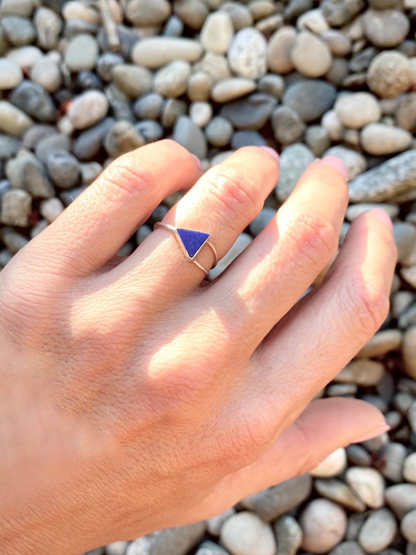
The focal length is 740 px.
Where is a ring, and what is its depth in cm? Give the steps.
Location: (191, 243)
Endpoints: (157, 221), (216, 263)
Size in pixels = sqrt((216 - 157)^2 + (263 - 221)^2) = 72 px
True size ≈ 2.0 cm
Distance from the camera = focal length * true size / size in pixels = 740 * 2.0 / 72 = 20.6 cm
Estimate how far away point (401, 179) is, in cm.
24.9
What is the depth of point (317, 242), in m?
0.214
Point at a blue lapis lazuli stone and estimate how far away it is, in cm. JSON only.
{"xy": [192, 240], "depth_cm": 20.7}
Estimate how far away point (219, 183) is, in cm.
21.5
